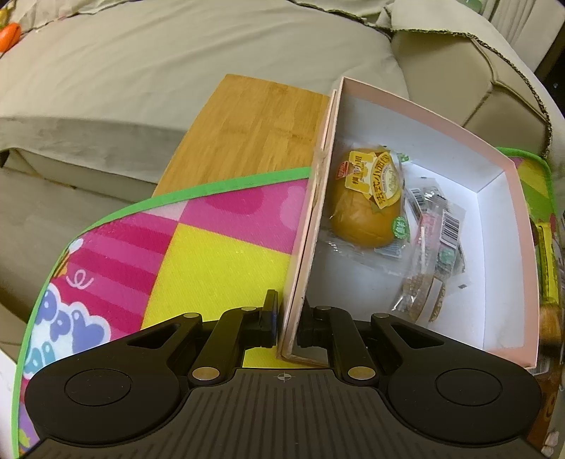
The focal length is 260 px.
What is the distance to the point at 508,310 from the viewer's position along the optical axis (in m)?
0.14

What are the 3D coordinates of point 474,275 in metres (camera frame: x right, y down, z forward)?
(0.157, 0.037, 0.179)

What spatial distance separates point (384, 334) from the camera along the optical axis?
7.6 cm

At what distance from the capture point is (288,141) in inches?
7.33

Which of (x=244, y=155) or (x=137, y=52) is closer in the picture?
(x=244, y=155)

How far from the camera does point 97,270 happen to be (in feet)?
0.41

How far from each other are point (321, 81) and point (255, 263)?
270 mm

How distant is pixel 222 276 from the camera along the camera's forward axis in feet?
0.45

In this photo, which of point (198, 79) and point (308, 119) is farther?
point (198, 79)

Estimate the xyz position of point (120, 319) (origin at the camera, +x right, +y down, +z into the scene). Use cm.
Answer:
(-8.9, 4.7, 11.7)

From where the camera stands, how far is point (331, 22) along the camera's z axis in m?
0.36

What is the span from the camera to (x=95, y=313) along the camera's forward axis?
0.12 metres

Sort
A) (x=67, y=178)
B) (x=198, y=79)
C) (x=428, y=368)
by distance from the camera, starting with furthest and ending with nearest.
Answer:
1. (x=67, y=178)
2. (x=198, y=79)
3. (x=428, y=368)

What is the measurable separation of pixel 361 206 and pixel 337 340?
9.2 centimetres

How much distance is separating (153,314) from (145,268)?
26 millimetres

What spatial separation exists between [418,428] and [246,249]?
4.77 inches

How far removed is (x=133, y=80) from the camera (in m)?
0.28

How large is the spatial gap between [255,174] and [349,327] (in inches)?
4.54

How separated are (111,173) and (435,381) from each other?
0.51 m

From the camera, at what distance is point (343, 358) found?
0.07 metres

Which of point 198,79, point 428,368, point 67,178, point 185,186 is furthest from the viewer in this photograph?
point 67,178

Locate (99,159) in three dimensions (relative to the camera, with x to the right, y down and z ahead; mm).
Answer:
(-314, -121, 355)

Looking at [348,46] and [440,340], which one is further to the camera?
[348,46]
